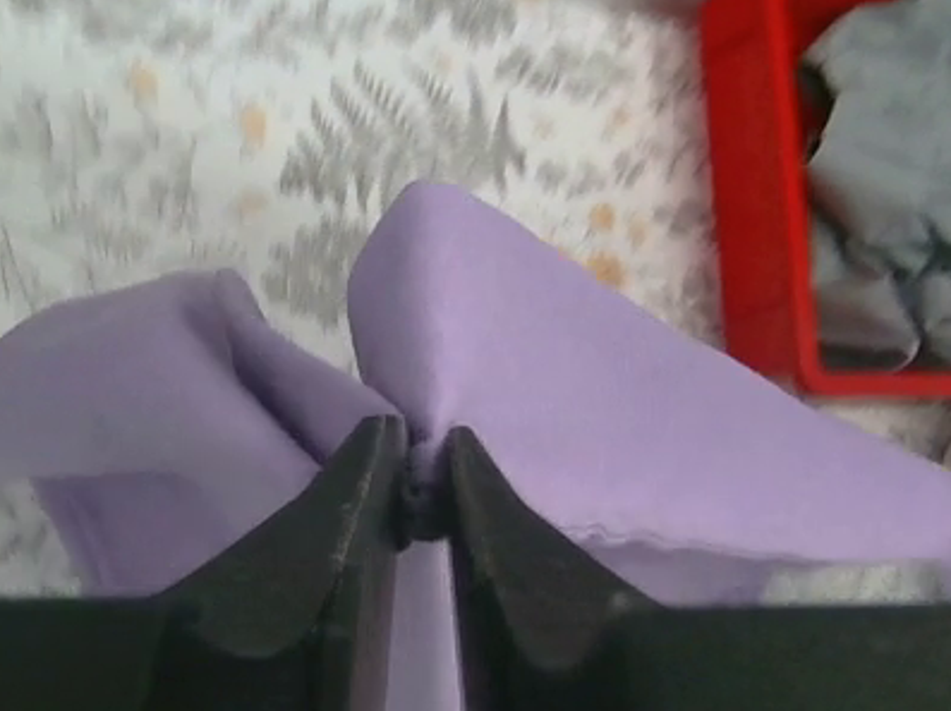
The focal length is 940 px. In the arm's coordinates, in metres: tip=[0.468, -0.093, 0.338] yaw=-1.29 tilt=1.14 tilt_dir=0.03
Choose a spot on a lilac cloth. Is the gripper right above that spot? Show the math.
Lilac cloth: at (604, 384)
Where the gripper would land: (88, 487)
Error right in the picture ~ 0.064 m
Error up in the picture ~ 0.018 m
Picture right, in the arm's axes = (cos(yaw), sin(yaw)) = (cos(-1.29), sin(-1.29)) = (0.277, -0.961)
Picture up, in the arm's axes = (-sin(yaw), cos(yaw)) = (0.961, 0.277)
Move = error right * picture right + error up * picture up = 0.064 * (0.277, -0.961) + 0.018 * (0.961, 0.277) = (0.035, -0.057) m
Target = tip + move = (0.468, -0.093) + (0.035, -0.057) = (0.503, -0.150) m
Length of the move = sqrt(0.035**2 + (-0.057)**2) = 0.067 m
Lined up (within 0.02 m)? 0.067 >= 0.02, so no
